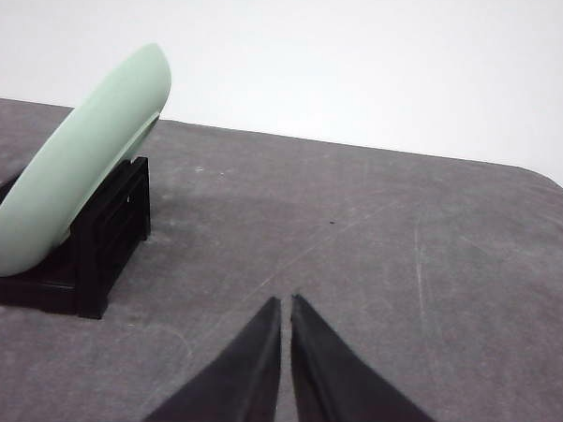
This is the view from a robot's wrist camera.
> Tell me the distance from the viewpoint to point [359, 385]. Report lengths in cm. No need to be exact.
Point [359, 385] sits about 8 cm away.
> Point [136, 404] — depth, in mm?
Looks like 246 mm.
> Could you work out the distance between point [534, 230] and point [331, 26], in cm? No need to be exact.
I get 40 cm.
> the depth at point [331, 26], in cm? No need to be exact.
About 64 cm.
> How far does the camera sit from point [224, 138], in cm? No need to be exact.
67 cm.
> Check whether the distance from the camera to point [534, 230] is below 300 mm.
no
